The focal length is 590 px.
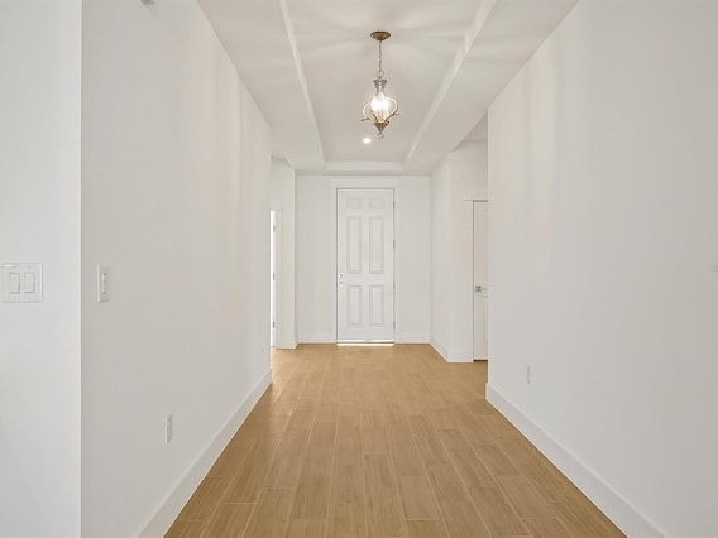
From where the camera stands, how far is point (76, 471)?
178 centimetres

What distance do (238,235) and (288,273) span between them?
4.13m

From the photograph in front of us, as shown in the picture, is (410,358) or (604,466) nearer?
(604,466)

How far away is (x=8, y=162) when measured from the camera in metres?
1.79

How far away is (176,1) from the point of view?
2.72 metres

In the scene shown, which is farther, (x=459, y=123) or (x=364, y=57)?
(x=459, y=123)

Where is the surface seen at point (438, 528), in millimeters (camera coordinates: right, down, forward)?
(344, 1133, 2596)

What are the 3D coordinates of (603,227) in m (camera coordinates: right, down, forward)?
(1.15, -0.19, 2.82)

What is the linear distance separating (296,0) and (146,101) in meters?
1.47

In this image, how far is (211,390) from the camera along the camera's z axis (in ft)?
11.2

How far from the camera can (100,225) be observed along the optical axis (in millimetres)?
1915

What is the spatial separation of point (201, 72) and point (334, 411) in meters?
2.77

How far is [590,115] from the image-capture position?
2983 millimetres

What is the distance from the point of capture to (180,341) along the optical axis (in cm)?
281

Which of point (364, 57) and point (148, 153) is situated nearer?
point (148, 153)

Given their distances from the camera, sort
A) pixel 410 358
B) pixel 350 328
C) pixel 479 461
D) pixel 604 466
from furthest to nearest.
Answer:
pixel 350 328 > pixel 410 358 > pixel 479 461 > pixel 604 466

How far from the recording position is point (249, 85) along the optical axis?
14.4 ft

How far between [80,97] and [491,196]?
12.4ft

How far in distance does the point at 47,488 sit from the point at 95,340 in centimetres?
46

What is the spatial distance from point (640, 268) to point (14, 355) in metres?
2.32

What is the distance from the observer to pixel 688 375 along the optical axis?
213 centimetres

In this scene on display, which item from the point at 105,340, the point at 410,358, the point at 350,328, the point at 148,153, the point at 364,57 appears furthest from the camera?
the point at 350,328

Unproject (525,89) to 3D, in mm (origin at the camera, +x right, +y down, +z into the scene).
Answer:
(1119, -1213, 4016)
